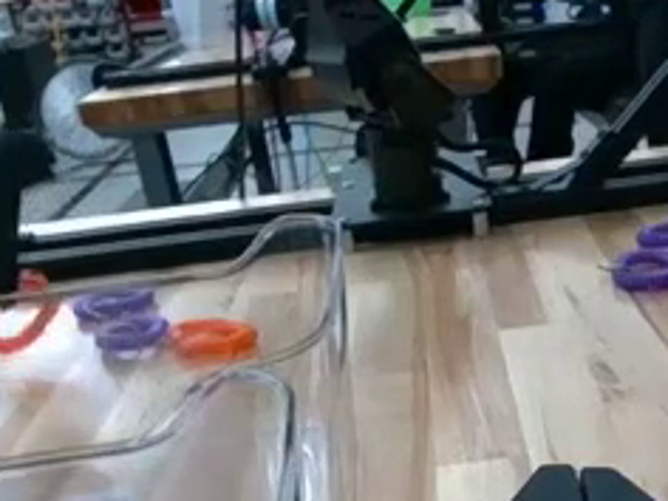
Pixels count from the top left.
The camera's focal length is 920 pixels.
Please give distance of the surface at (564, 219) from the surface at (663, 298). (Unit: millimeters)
It comes to 185 millimeters.
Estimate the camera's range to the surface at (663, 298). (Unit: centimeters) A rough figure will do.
Roughly 55 centimeters.
